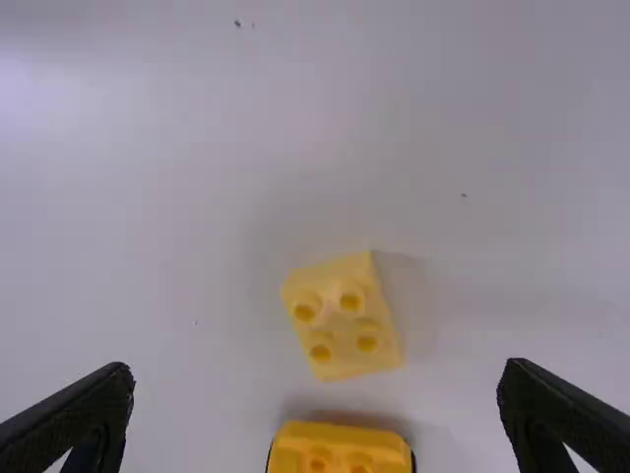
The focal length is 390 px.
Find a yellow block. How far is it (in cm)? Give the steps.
Location: (333, 300)
Endpoints: (323, 264), (358, 374)
Size in pixels = sqrt((358 - 323)^2 + (374 - 264)^2) = 115 px
Physical size ≈ 4.1 cm
Distance from the camera = focal length * physical size / size in pixels = 390 * 4.1 / 115 = 13.9 cm
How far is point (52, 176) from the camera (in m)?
0.15
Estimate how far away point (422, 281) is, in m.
0.14
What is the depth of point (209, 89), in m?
0.13
